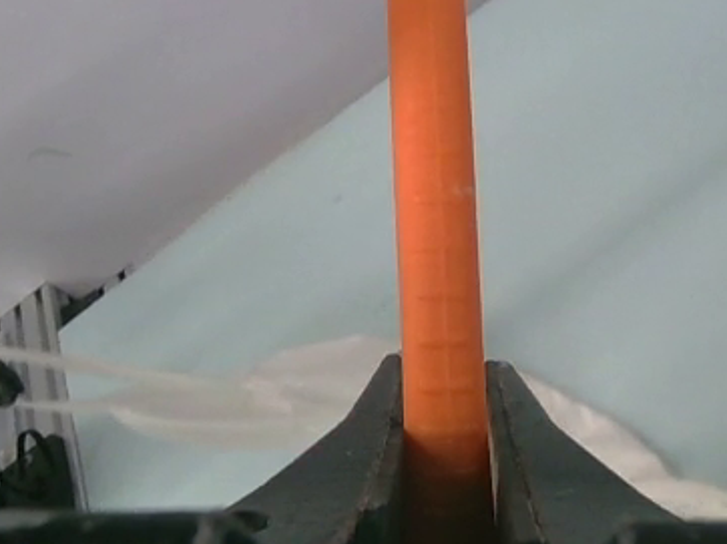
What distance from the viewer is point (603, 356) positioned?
52.6cm

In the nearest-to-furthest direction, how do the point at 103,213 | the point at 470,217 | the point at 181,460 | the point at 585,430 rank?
1. the point at 470,217
2. the point at 585,430
3. the point at 181,460
4. the point at 103,213

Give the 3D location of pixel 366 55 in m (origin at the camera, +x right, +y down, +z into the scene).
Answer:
(0.005, -0.236, 0.865)

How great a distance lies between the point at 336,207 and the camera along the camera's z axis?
74.7 cm

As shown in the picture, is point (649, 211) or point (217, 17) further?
point (217, 17)

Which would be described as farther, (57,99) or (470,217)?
(57,99)

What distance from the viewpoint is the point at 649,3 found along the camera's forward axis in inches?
26.69

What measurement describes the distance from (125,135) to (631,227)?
1.726ft

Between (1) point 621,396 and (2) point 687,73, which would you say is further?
(2) point 687,73

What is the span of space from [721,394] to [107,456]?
53.0cm

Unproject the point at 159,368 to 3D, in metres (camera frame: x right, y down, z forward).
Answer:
(-0.187, 0.090, 0.757)

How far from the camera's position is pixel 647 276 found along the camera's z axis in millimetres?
539

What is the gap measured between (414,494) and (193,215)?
852mm

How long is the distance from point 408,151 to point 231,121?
2.585 feet

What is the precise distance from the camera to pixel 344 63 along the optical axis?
0.863 metres

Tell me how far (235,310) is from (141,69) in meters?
0.258

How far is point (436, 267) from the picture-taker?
0.101 metres

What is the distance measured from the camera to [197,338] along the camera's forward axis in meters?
0.752

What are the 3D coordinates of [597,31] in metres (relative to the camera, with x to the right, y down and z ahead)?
(0.212, -0.218, 0.691)

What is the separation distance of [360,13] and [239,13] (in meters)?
0.126

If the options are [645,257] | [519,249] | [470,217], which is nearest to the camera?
[470,217]

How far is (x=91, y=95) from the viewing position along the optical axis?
0.797 m

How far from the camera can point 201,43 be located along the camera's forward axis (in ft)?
2.618
